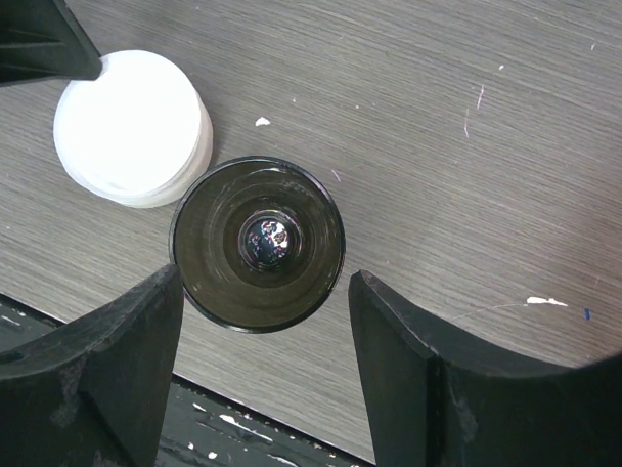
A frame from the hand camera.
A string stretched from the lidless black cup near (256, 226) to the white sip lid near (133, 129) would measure 3.9 inches.
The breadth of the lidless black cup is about 3.4 inches.
